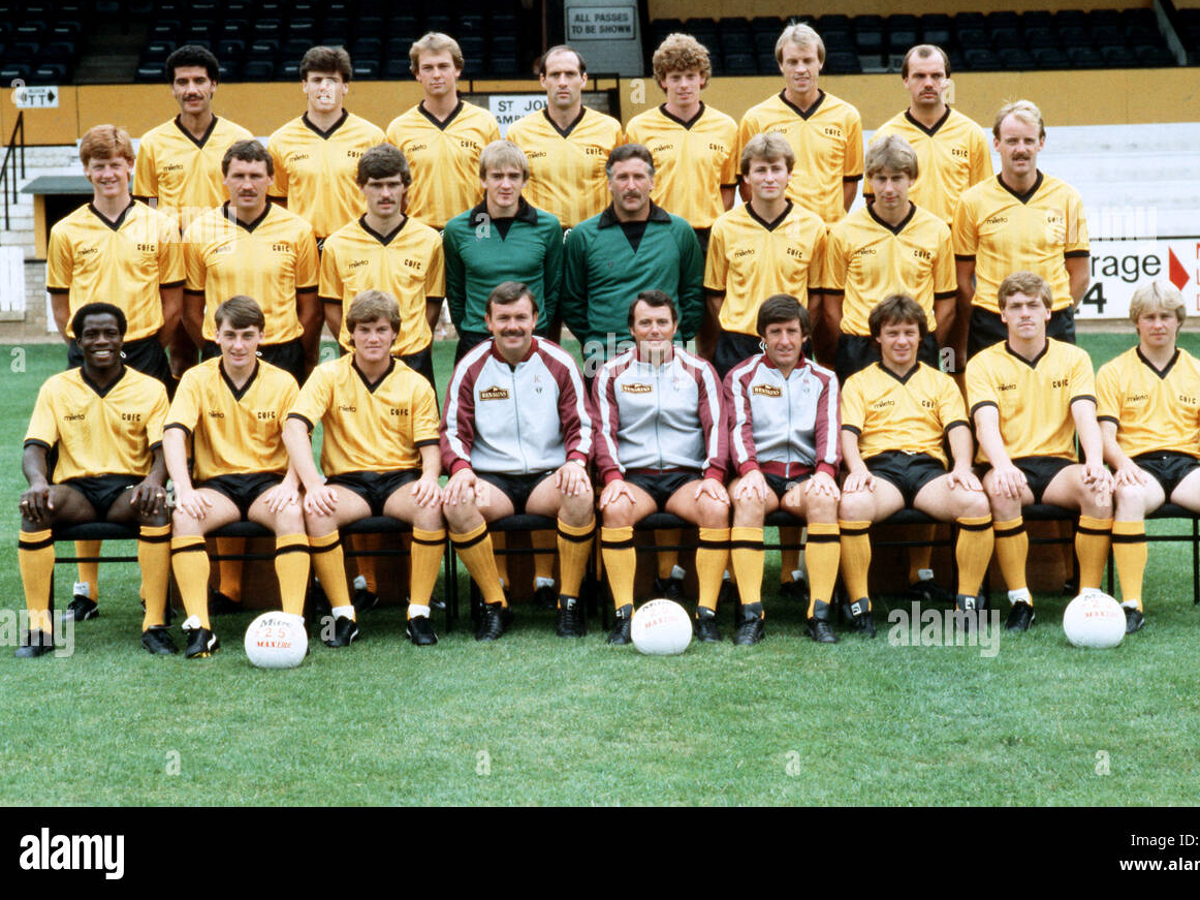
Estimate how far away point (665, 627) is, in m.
4.79
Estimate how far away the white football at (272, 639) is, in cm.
469.1
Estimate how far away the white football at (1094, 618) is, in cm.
477.7
